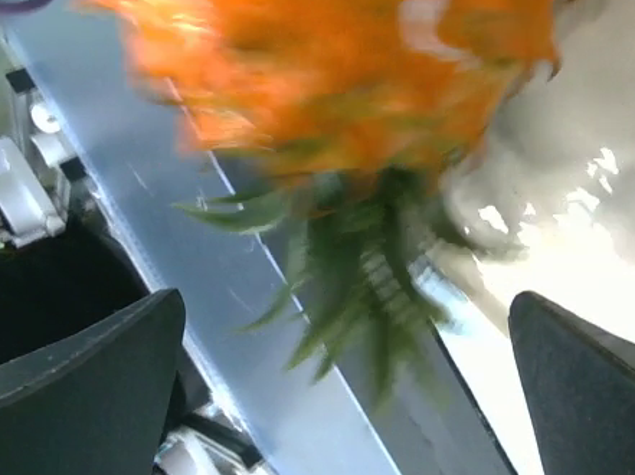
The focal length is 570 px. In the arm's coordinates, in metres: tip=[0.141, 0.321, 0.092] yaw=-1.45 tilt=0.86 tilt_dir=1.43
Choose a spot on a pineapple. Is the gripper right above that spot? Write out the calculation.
Pineapple: at (337, 36)
Spot straight below the gripper: (499, 186)
Offset right in the image: about 0.007 m, ignoring height (the point only appears left of the landing spot because of the viewpoint)
Offset up in the image: about 0.072 m
Image right, in the arm's axes = (cos(yaw), sin(yaw)) = (cos(-1.45), sin(-1.45)) = (0.121, -0.993)
Image up, in the arm's axes = (-sin(yaw), cos(yaw)) = (0.993, 0.121)
Move = offset right * image right + offset up * image up = 0.007 * (0.121, -0.993) + 0.072 * (0.993, 0.121) = (0.072, 0.002) m
Goal = tip + move = (0.141, 0.321) + (0.072, 0.002) = (0.213, 0.323) m
Length of the move = sqrt(0.072^2 + 0.002^2) = 0.072 m
Lined up (within 0.02 m)? 0.072 >= 0.02, so no
